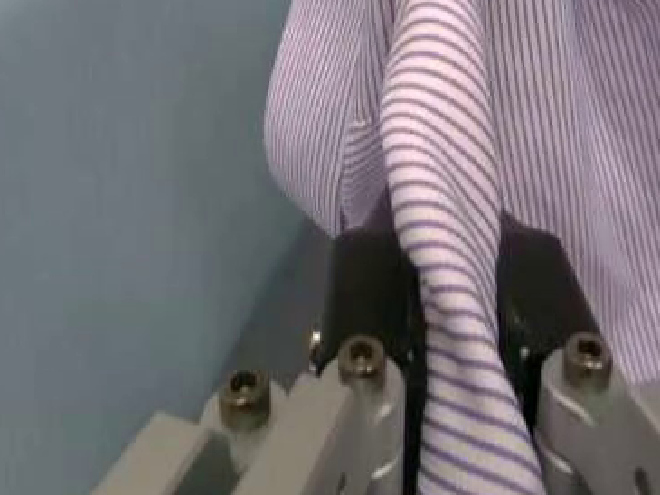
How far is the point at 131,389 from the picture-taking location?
591 millimetres

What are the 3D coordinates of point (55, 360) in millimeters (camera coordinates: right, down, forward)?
(-235, 72, 524)

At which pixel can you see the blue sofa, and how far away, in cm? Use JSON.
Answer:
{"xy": [40, 208], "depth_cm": 50.0}

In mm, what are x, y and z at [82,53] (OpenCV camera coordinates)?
(-211, -125, 515)

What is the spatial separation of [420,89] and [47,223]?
0.46m

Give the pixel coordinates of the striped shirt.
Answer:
[617, 11]

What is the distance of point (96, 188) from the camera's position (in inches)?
21.25

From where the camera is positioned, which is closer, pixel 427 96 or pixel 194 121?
pixel 427 96

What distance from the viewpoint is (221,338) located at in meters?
0.69

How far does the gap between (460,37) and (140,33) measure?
1.612ft

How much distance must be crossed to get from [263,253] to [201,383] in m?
0.14

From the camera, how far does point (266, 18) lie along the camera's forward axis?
690 mm

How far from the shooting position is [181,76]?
0.60 meters

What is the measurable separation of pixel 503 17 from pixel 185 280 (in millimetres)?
522

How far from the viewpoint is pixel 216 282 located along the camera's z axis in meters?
0.67

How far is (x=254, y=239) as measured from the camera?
713 millimetres

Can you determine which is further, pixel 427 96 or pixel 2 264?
pixel 2 264

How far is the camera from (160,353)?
616mm
